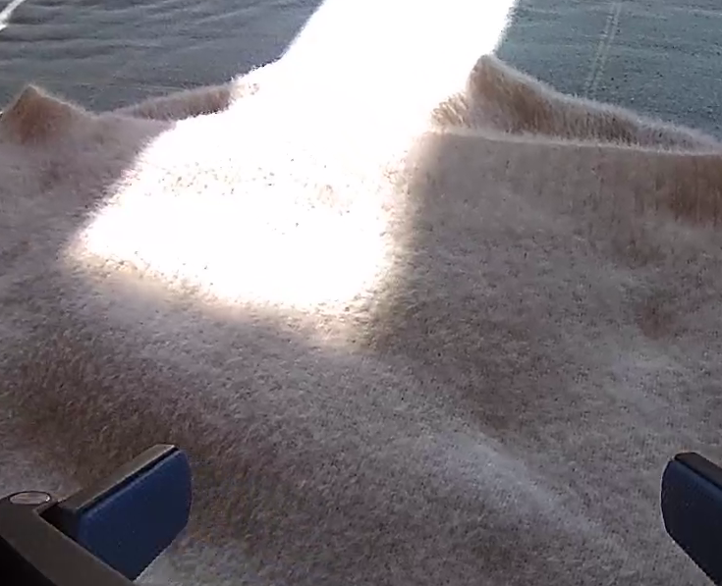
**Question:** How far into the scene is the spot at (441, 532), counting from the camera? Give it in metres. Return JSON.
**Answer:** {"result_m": 0.199}

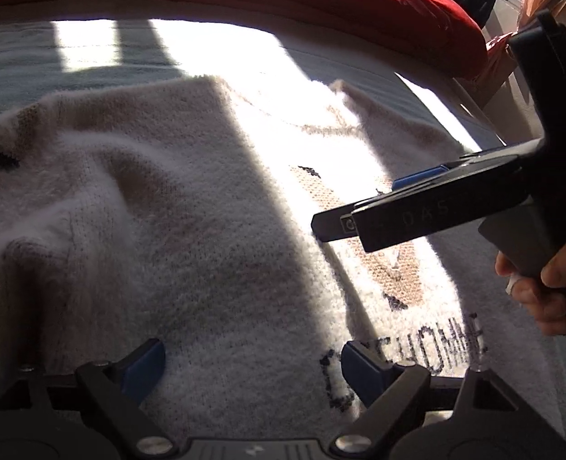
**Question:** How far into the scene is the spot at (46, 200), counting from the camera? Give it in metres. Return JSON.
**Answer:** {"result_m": 0.155}

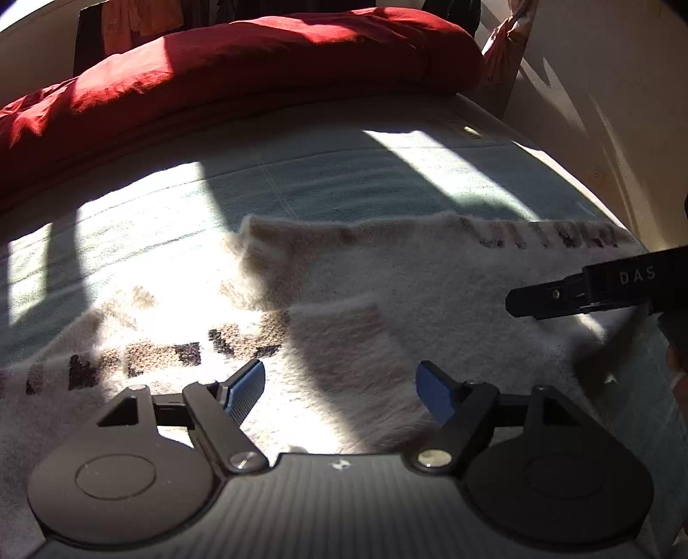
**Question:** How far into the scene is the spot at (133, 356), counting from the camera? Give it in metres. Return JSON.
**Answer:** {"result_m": 0.178}

